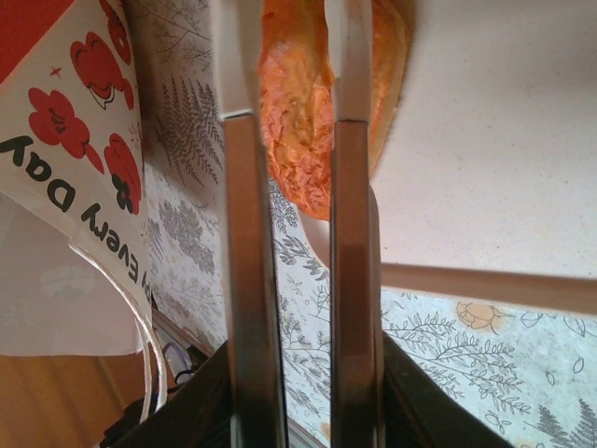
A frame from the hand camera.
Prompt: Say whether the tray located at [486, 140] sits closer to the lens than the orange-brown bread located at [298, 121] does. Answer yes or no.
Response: Yes.

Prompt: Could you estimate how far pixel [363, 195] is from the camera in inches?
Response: 2.8 inches.

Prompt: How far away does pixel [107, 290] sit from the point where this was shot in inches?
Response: 11.8 inches.

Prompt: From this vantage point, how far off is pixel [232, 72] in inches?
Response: 2.6 inches.

